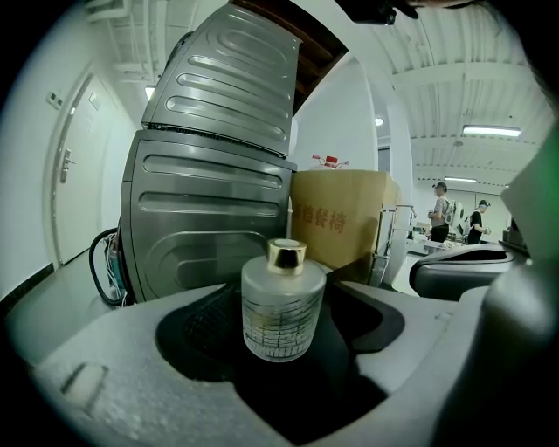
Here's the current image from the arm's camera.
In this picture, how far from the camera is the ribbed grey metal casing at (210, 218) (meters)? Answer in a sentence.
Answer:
The estimated depth of the ribbed grey metal casing at (210, 218) from the camera is 0.333 meters.
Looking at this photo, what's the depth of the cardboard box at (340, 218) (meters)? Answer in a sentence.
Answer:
In camera coordinates, the cardboard box at (340, 218) has a depth of 0.533 meters.
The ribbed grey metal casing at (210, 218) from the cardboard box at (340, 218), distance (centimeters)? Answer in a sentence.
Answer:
Measured in 3D, the distance from the ribbed grey metal casing at (210, 218) to the cardboard box at (340, 218) is 48.6 centimeters.
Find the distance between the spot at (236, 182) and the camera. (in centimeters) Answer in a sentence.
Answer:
The spot at (236, 182) sits 36.2 centimeters from the camera.
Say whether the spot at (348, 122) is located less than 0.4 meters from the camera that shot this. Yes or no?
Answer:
No.
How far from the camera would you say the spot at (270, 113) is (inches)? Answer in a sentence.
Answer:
The distance from the camera to the spot at (270, 113) is 14.9 inches.
